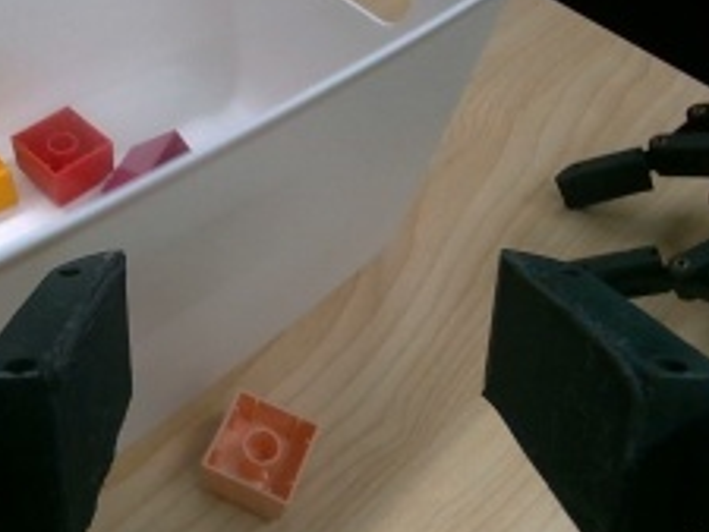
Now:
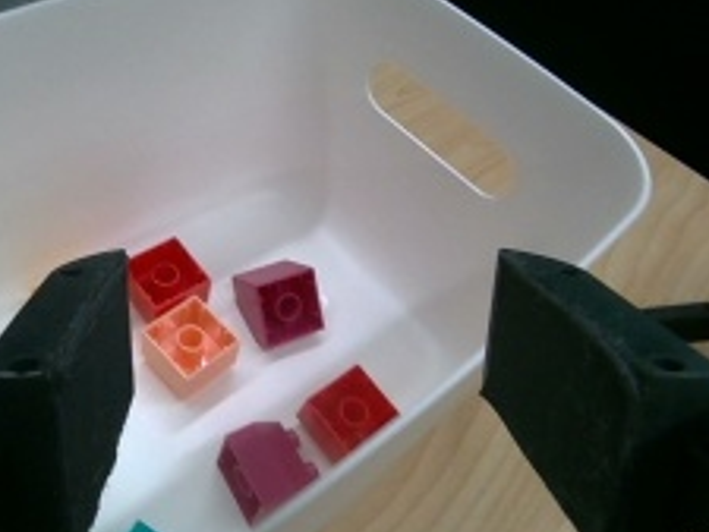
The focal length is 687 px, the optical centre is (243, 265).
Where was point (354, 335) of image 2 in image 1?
hidden
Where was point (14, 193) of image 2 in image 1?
out of view
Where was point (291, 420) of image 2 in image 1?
hidden
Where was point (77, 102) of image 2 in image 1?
out of view
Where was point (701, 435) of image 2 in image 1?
on the gripper
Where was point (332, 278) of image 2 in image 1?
hidden
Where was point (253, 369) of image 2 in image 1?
hidden
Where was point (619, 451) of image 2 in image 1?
on the gripper
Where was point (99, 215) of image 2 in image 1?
out of view
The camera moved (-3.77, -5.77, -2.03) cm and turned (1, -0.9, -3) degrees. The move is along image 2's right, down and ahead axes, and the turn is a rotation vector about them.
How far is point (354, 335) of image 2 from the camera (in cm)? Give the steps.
Match in image 1: hidden, so can't triangulate
Depth ≈ 34.0 cm
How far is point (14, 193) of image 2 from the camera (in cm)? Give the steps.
Match in image 1: out of view, so can't triangulate
Depth ≈ 28.1 cm
